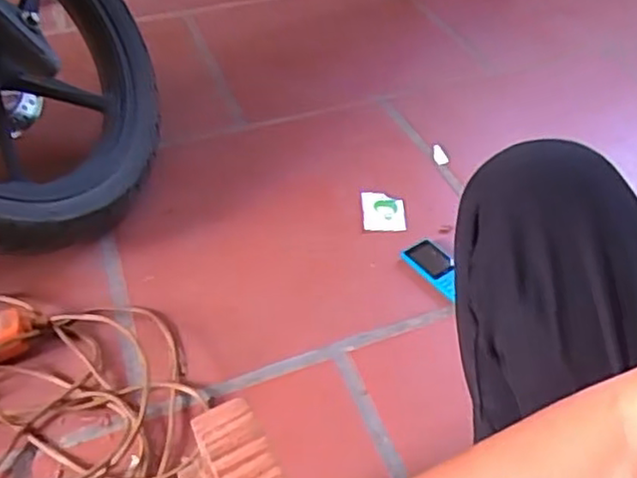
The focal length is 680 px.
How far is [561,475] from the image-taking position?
1.124 ft

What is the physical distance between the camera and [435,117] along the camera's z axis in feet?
4.081

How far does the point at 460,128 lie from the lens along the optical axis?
3.966 ft

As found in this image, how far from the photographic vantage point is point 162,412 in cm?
78.2

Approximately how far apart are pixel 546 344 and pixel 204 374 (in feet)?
1.698

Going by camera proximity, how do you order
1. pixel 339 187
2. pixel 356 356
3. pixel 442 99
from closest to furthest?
pixel 356 356, pixel 339 187, pixel 442 99

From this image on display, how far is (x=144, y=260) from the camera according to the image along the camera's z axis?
0.931 metres

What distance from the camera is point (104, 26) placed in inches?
40.64

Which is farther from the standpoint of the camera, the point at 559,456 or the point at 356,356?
the point at 356,356

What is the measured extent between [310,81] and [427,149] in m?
0.306

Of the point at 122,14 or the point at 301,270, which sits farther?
the point at 122,14

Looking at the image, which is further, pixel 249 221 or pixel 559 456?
pixel 249 221

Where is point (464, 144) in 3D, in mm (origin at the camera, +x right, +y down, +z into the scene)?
(250, -162, 1145)

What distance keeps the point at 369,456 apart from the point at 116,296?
39.2 centimetres

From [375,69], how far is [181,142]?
447mm

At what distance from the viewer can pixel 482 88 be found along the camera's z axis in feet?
4.472

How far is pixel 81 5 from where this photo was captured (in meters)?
1.026

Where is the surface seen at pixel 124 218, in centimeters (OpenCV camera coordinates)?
(-26.4, -2.9, 96.5)

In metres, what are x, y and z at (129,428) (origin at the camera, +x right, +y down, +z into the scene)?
(-0.201, 0.202, 0.760)

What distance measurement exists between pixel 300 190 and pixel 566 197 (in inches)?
26.37

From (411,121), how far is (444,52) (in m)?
0.305

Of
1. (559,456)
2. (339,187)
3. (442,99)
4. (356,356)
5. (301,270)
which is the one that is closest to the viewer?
(559,456)

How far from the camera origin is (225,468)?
48.1 cm
